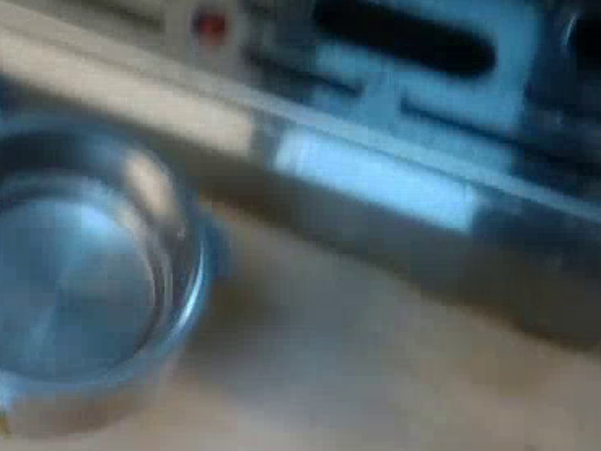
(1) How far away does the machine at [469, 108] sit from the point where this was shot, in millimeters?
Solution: About 292 mm from the camera.
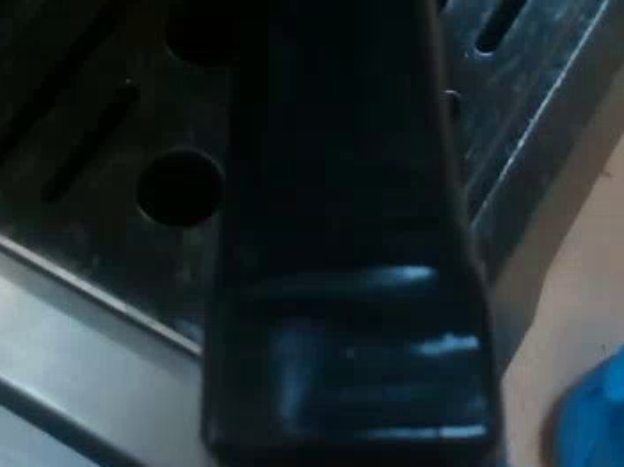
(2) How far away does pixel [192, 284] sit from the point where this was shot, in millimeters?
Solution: About 224 mm from the camera.
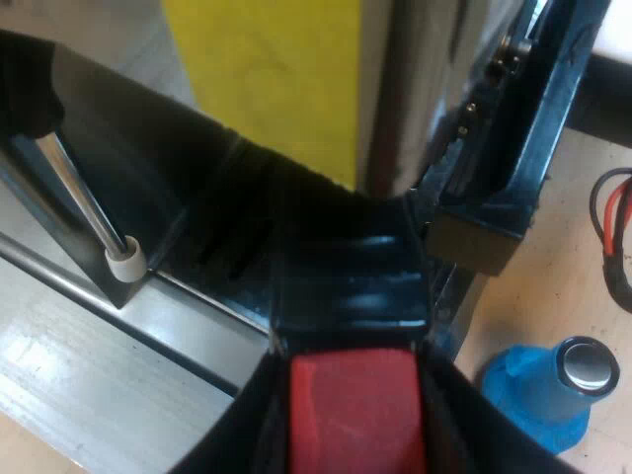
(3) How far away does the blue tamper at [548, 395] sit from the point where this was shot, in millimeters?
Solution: About 244 mm from the camera.
